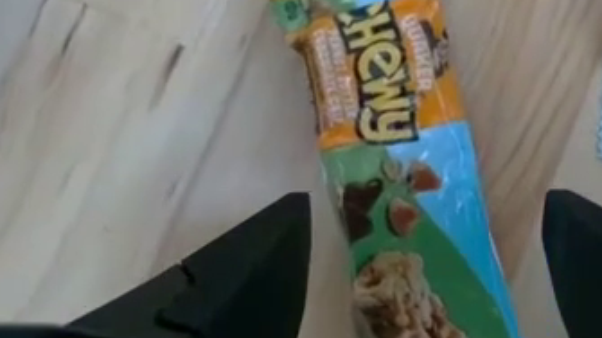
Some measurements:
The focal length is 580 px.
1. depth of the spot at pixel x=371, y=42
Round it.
About 12 centimetres.
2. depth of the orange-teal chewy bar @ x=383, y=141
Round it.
About 12 centimetres.
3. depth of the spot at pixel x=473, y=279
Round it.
About 12 centimetres.
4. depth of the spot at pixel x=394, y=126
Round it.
About 12 centimetres.
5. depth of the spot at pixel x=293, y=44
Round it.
About 13 centimetres.
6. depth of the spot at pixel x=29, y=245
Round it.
About 15 centimetres.
